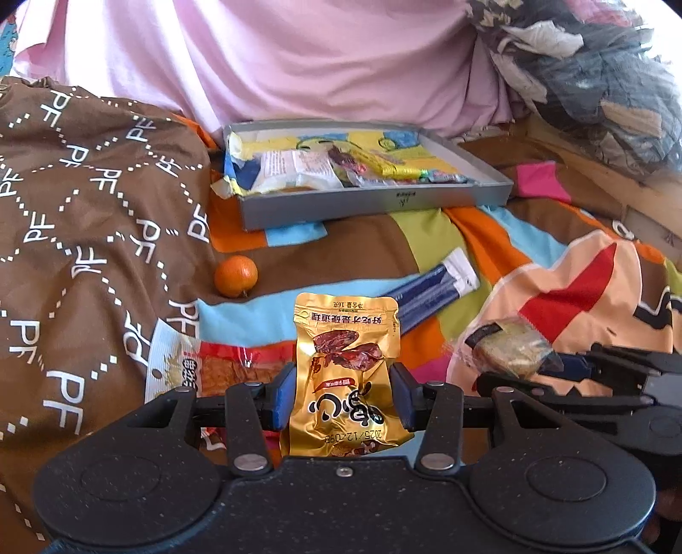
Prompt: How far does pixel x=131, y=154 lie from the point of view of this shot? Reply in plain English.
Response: Approximately 23.6 centimeters.

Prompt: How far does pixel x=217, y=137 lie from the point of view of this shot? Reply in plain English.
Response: Approximately 39.3 centimeters.

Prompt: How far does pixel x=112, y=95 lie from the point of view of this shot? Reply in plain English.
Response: Approximately 30.1 centimeters.

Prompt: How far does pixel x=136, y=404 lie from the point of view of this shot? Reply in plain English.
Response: Approximately 13.5 centimeters.

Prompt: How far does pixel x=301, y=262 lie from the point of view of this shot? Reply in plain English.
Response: Approximately 28.4 centimeters.

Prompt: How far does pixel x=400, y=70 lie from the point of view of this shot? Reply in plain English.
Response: Approximately 46.1 centimeters.

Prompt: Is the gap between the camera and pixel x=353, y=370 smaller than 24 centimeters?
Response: yes

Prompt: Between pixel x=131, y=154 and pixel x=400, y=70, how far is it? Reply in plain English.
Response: I get 46.0 centimeters.

